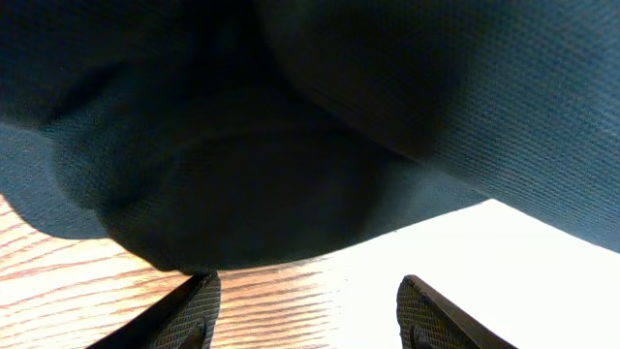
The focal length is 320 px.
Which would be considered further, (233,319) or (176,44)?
(233,319)

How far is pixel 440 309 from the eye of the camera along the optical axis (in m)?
0.07

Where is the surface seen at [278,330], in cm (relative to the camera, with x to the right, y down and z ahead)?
(-1.4, 6.8, 13.8)

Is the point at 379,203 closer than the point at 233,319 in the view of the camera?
Yes

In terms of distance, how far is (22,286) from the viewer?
13.7 cm

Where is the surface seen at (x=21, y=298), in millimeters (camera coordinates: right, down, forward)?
(-130, 55, 140)

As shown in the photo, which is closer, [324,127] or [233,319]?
[324,127]

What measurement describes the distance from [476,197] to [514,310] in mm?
57

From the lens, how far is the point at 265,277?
12.9 centimetres

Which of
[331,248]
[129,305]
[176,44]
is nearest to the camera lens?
[176,44]

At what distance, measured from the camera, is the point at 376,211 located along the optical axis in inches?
4.39

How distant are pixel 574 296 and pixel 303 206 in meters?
0.12

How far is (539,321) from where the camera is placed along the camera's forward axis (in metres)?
0.13

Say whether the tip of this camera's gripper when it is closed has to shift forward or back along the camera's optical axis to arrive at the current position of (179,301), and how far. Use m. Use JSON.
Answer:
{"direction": "back", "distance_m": 0.024}

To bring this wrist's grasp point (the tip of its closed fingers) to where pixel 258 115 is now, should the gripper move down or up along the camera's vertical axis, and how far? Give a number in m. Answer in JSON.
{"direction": "up", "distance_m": 0.053}

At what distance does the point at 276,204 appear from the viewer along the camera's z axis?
110 millimetres

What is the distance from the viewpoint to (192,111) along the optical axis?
0.335 feet

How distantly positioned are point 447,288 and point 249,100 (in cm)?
10.5

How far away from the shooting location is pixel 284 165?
108 mm

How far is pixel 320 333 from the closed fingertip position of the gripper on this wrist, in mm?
55

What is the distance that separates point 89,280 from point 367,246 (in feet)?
0.39

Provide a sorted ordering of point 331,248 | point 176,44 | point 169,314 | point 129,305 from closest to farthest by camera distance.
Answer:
point 169,314, point 176,44, point 331,248, point 129,305

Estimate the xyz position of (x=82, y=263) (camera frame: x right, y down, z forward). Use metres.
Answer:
(-0.096, 0.037, 0.131)

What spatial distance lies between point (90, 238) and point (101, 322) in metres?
0.04

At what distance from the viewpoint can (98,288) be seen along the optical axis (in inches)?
5.34

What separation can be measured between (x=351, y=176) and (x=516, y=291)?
3.33 inches

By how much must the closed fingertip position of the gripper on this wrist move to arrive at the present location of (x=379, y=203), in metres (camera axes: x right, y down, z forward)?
(0.025, -0.024, 0.015)
